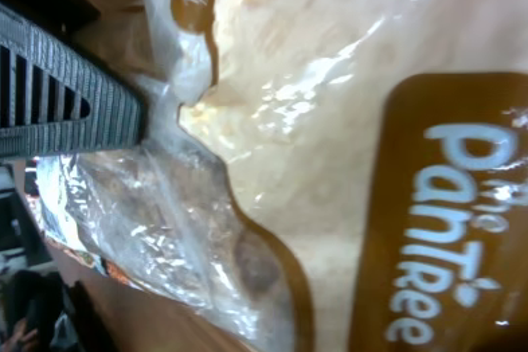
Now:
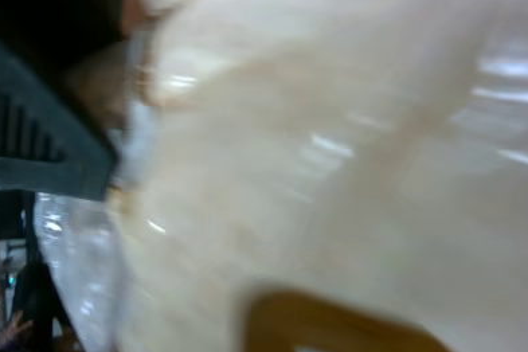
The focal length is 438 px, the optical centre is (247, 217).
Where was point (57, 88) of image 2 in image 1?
moved
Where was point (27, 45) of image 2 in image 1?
moved
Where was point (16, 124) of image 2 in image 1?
moved
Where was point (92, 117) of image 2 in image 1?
moved
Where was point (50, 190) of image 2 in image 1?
moved
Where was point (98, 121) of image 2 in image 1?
moved
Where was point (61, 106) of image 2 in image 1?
moved
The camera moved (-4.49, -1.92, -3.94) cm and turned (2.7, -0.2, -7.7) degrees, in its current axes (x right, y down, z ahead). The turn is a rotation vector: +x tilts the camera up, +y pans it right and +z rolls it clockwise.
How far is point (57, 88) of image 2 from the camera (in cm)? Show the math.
Match in image 1: it moved, so can't triangulate
Depth ≈ 10.7 cm
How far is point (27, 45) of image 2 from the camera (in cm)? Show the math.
Match in image 1: it moved, so can't triangulate
Depth ≈ 11.1 cm
